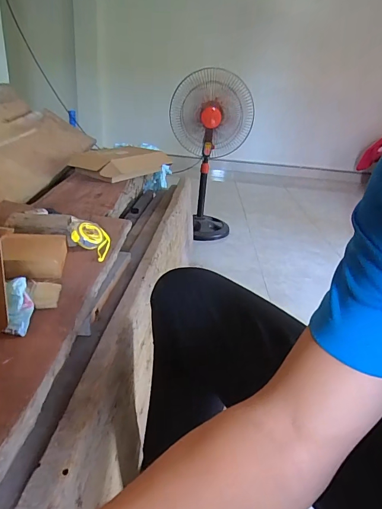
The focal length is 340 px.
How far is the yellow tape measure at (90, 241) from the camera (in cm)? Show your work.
Endpoints: (72, 221), (109, 249)
Physical span ≈ 9.8 cm
Span in pixels = √((109 - 72)² + (249 - 221)²) = 46 px
Distance = focal length · physical span / span in pixels = 340 · 9.8 / 46 = 72.4 cm
